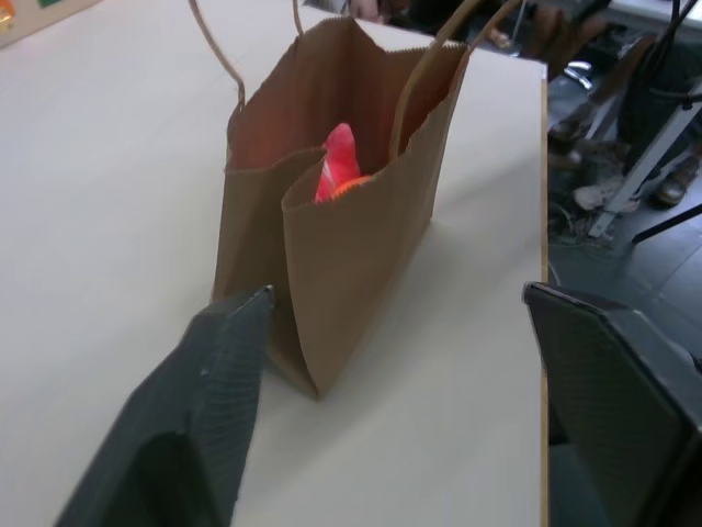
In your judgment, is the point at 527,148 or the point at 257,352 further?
the point at 527,148

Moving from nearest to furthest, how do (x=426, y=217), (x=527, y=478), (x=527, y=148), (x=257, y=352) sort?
(x=257, y=352)
(x=527, y=478)
(x=426, y=217)
(x=527, y=148)

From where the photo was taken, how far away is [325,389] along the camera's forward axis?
0.272 m

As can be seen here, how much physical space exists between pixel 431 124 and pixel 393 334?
0.150m

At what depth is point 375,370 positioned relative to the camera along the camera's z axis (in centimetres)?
29.4

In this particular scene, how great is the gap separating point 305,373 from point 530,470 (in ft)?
0.482

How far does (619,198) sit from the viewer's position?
1104 millimetres

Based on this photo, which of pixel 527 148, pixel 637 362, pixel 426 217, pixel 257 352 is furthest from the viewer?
pixel 527 148

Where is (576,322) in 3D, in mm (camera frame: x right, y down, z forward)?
(42, 10, 78)

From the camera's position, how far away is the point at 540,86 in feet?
1.974

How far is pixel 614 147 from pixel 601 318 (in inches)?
51.53

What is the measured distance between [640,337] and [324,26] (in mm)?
270

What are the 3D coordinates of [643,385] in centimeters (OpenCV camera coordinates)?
(4.3, 1.7, 6.2)

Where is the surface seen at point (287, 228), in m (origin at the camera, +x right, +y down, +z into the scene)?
(-0.023, -0.015, 0.169)

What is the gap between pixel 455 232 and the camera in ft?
1.301

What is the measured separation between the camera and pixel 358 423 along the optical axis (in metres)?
0.268

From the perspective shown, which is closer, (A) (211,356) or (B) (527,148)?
(A) (211,356)

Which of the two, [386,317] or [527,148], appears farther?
[527,148]

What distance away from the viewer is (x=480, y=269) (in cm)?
36.8

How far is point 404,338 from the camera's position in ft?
1.028

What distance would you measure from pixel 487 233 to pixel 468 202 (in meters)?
0.044

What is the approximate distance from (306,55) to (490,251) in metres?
0.225

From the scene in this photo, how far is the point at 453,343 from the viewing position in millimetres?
314
